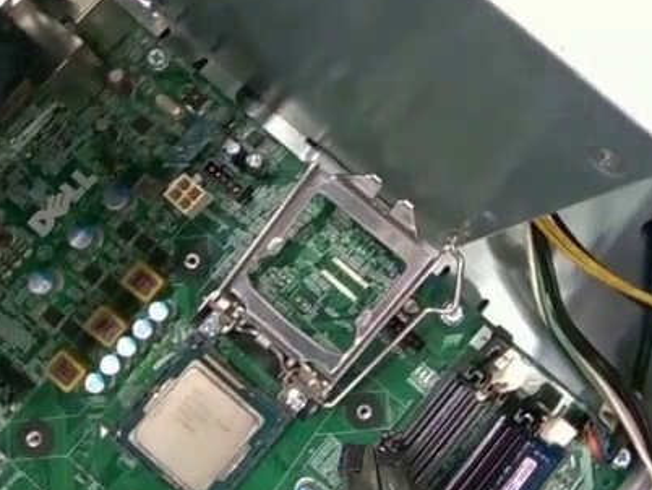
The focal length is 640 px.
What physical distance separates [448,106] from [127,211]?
0.442ft

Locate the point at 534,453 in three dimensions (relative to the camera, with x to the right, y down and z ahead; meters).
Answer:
(0.063, 0.063, 0.193)

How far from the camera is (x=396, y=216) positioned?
7.63 inches

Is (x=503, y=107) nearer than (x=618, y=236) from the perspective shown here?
Yes

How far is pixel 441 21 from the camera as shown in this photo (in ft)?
0.296

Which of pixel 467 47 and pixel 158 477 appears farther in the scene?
pixel 158 477

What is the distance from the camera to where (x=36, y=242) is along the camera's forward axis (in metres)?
0.214

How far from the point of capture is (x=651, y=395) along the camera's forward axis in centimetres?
22.4

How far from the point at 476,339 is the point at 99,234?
130 millimetres

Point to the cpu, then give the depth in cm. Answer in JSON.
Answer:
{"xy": [195, 425], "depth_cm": 20.4}

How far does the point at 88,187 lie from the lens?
21.6 cm

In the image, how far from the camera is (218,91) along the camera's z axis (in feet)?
0.722

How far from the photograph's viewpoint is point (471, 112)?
0.360 ft

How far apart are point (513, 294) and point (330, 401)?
0.242 feet

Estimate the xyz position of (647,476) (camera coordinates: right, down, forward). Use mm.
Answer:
(109, 78, 216)

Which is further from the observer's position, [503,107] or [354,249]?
[354,249]

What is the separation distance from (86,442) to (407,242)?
0.397 ft

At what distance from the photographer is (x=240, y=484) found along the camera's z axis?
0.683 feet
